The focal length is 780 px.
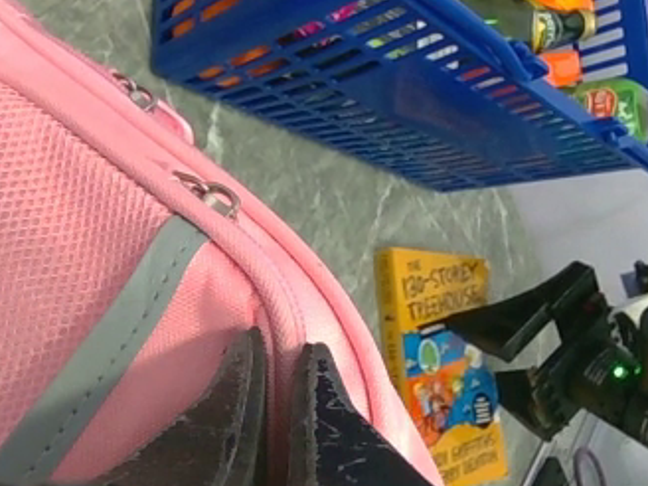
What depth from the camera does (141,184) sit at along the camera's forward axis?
15.0cm

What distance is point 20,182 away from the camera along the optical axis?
14.1cm

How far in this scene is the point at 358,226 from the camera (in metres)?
0.63

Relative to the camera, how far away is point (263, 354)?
0.13 m

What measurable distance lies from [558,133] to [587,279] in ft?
0.48

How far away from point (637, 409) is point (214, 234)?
493 millimetres

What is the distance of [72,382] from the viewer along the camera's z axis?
0.13 metres

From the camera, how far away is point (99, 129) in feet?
0.49

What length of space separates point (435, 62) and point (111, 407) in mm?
336

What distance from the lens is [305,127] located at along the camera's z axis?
0.56 m

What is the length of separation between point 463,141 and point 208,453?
48.5cm

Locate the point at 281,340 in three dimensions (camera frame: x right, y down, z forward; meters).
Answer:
(-0.008, 0.018, 0.145)

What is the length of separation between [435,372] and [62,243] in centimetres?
52.8

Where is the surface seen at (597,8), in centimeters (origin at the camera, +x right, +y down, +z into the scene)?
(23.8, -20.3, 67.4)

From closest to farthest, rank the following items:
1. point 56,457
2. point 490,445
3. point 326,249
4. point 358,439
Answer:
point 358,439
point 56,457
point 326,249
point 490,445

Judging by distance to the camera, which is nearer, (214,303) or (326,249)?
(214,303)

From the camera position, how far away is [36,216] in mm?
141

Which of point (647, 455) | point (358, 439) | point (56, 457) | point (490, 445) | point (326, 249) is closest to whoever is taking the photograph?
point (358, 439)

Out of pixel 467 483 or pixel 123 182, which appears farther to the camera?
pixel 467 483

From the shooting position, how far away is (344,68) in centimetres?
44.6

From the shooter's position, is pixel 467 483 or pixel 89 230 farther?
pixel 467 483

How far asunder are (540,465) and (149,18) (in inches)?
22.75

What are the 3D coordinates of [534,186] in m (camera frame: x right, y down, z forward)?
(0.236, -0.063, 0.871)
